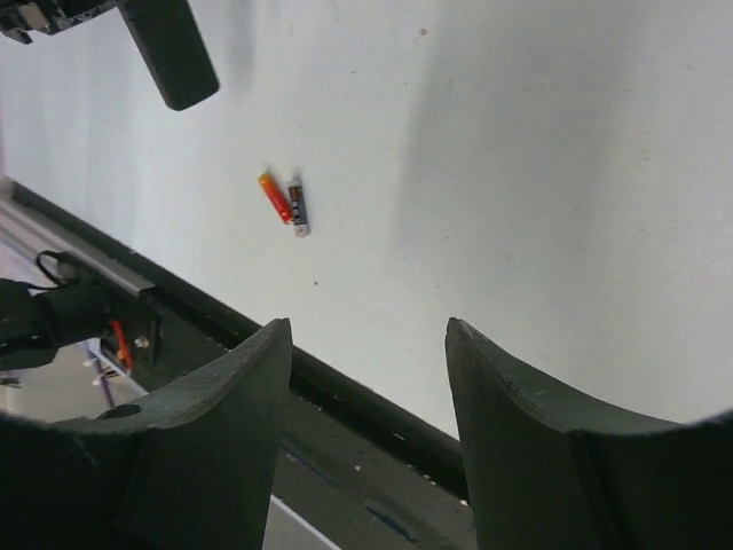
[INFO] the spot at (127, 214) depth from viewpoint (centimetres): 46.9
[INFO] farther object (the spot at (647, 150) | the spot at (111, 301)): spot at (111, 301)
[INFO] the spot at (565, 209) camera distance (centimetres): 25.0
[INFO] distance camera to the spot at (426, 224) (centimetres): 29.6
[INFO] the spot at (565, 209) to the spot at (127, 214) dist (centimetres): 42.7
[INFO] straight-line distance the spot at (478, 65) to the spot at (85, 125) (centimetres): 43.5
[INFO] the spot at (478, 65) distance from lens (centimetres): 25.7
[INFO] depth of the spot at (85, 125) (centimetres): 48.0
